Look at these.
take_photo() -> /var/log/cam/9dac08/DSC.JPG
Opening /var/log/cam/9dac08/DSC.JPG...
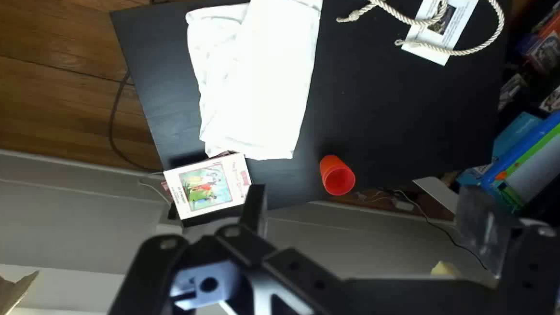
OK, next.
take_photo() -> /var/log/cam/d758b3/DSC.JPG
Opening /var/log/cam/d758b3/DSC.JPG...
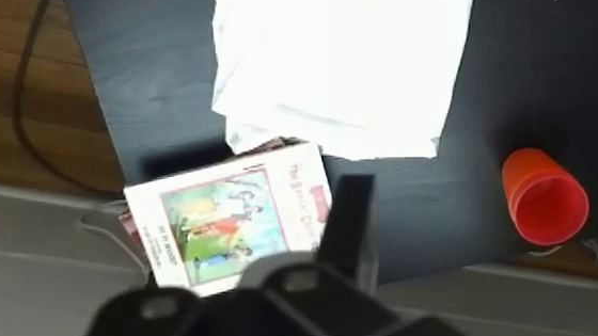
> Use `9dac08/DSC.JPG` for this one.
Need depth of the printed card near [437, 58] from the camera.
86 centimetres
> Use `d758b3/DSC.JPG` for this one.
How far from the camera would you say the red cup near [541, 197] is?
83 centimetres
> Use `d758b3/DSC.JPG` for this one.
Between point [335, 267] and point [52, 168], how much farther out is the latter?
126 centimetres
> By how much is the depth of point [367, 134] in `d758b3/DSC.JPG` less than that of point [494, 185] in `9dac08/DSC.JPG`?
27 centimetres
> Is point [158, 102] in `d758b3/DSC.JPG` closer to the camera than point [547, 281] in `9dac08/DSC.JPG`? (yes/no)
No
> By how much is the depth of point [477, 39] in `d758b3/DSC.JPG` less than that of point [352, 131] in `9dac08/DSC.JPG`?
13 centimetres
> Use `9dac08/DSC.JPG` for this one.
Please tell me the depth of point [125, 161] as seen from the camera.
139 centimetres
